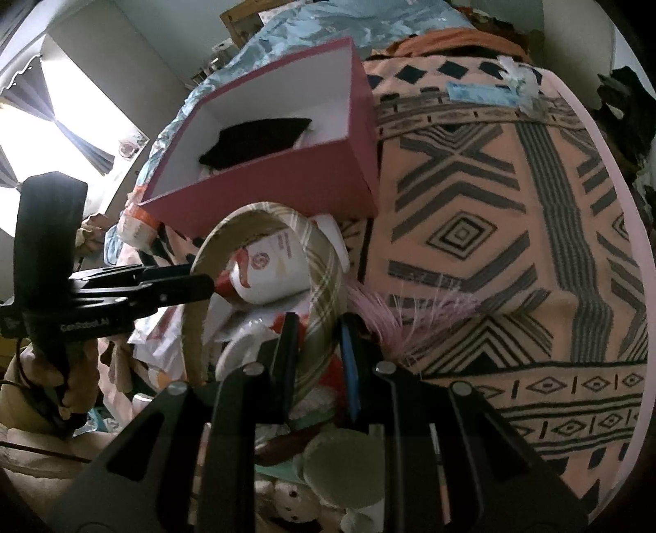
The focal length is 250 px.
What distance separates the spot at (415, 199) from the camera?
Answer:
The depth is 0.235 meters.
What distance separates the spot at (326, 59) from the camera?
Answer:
The depth is 0.280 meters.
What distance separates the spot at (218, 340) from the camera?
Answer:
The depth is 0.219 meters.
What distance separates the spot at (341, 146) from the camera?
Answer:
The depth is 0.165 meters.
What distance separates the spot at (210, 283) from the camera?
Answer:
The depth is 0.163 meters.
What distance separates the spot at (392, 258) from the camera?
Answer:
The depth is 0.223 meters.
